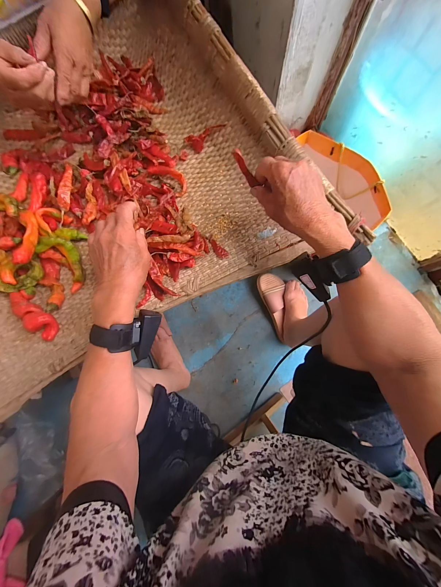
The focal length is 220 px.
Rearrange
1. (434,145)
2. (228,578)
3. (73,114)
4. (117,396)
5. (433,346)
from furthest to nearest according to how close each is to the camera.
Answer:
(434,145), (73,114), (117,396), (433,346), (228,578)

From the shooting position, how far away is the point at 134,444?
29.1cm

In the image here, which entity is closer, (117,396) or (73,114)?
(117,396)

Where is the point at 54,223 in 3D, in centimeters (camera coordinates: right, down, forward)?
(-31.0, -13.1, 41.7)

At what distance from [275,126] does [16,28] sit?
0.483 meters

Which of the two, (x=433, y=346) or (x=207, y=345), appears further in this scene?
(x=207, y=345)

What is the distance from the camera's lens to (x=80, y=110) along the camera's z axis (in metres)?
0.450

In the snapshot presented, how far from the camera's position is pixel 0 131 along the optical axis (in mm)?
482

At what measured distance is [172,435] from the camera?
0.364 meters

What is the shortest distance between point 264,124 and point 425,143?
509mm

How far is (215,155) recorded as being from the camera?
1.411 ft

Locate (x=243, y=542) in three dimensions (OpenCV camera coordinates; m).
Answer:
(0.021, 0.231, 0.207)

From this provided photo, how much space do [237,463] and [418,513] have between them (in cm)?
22.1

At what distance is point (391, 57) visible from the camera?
0.535m

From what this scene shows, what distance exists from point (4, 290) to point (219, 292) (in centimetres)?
54.5

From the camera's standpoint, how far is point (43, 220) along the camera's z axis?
1.343ft

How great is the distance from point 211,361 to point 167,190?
54.6 cm

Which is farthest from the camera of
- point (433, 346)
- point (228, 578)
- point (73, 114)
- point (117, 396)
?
point (73, 114)

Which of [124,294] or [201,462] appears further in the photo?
[201,462]

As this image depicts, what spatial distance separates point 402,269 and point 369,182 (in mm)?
390

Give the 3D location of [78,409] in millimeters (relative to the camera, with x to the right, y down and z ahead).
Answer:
(-169, 138, 265)

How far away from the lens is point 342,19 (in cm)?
54.0

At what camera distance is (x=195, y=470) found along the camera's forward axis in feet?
1.170
